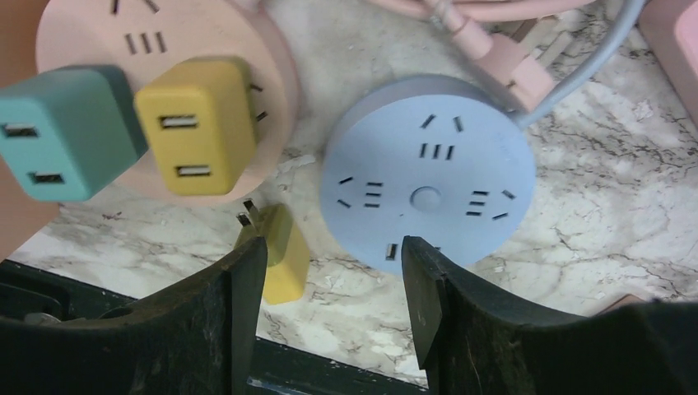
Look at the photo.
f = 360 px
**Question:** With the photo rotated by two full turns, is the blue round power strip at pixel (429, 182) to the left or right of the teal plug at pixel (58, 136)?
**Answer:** right

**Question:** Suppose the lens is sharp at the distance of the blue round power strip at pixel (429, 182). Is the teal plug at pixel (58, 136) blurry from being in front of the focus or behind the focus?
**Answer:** in front of the focus

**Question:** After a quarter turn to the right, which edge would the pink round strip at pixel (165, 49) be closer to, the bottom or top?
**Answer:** top

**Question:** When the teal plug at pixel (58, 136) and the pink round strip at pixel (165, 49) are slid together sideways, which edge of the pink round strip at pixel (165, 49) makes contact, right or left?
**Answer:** left

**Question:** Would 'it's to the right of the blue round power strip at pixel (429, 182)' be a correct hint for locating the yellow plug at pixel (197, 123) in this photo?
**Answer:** no

